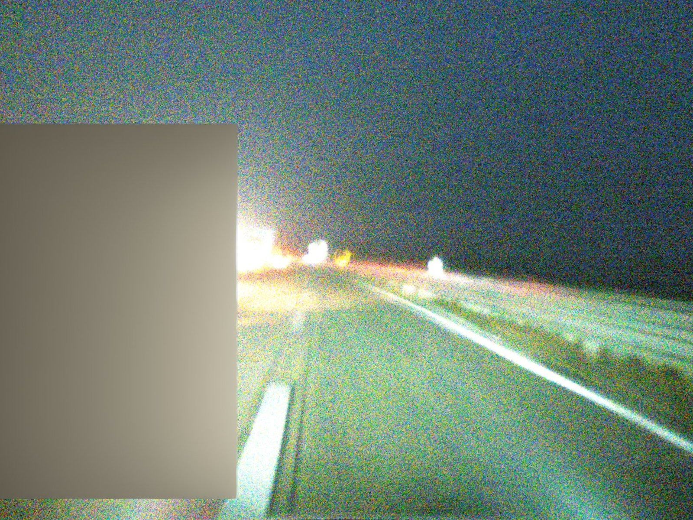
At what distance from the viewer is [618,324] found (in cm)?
994

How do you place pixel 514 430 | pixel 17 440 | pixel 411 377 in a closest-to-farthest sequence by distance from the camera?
1. pixel 17 440
2. pixel 514 430
3. pixel 411 377

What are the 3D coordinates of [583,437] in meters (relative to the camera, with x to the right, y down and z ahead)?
(2.08, 1.48, 6.19)

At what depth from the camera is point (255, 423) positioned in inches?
253

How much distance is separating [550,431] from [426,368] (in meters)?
3.27

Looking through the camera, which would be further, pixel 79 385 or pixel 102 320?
pixel 102 320

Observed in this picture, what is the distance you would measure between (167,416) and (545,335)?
310 inches

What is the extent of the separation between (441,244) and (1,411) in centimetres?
1924

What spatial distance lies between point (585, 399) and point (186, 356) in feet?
17.9

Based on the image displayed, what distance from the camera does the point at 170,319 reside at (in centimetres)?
1013

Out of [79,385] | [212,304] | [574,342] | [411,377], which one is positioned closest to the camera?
[79,385]

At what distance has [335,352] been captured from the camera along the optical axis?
11189 millimetres

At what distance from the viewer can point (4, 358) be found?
10.1 m

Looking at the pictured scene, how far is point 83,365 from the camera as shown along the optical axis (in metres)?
9.59

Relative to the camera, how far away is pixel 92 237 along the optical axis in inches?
386

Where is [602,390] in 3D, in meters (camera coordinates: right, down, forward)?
(2.99, 1.45, 8.24)

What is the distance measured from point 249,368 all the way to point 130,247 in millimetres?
2359

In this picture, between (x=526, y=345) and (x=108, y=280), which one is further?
(x=526, y=345)

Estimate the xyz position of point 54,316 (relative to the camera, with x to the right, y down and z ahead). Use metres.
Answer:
(-4.04, 0.74, 9.62)

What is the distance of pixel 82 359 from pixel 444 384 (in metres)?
5.04

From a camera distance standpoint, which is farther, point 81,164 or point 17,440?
point 81,164

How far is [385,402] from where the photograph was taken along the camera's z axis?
24.0 feet

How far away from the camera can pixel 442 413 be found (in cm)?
696
